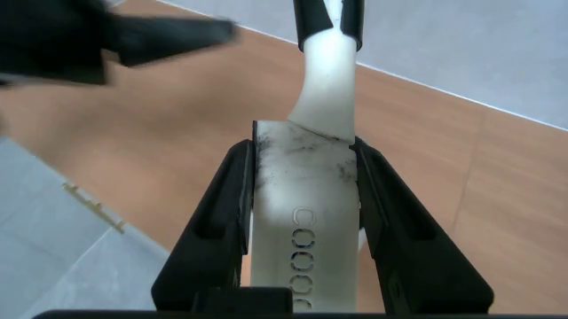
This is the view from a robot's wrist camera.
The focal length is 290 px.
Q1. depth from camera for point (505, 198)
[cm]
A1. about 45.4 centimetres

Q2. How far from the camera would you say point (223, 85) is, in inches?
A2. about 26.5 inches

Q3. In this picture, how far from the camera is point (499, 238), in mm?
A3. about 412 millimetres

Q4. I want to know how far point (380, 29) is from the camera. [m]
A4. about 0.575 metres

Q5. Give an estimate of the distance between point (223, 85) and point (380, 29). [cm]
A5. about 36.0 centimetres

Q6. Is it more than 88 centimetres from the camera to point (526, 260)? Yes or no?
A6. no

